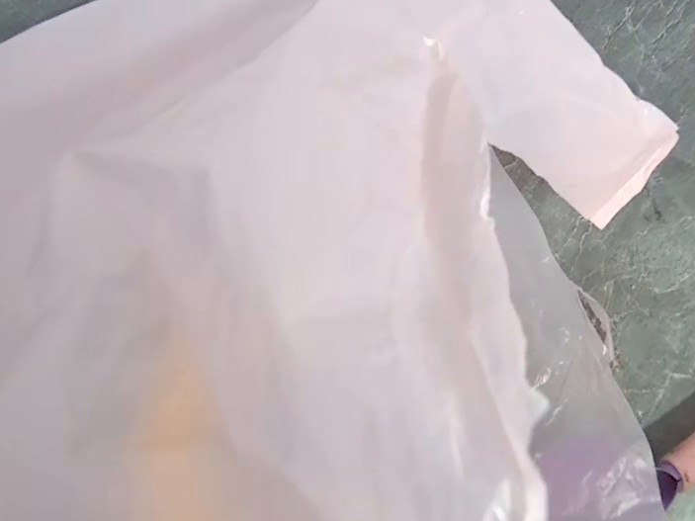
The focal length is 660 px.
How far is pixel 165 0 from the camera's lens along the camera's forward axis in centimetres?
33.7

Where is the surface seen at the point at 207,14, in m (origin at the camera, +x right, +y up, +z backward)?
(-0.062, 0.109, -0.334)

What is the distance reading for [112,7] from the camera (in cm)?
33.9

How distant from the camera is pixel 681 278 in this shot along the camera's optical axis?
0.33m

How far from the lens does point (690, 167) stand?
0.34 meters

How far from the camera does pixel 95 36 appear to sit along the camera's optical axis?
334mm

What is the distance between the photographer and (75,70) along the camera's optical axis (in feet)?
1.08

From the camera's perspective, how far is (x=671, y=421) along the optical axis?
306mm

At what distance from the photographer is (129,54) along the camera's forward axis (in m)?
0.33

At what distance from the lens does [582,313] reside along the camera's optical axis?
314mm
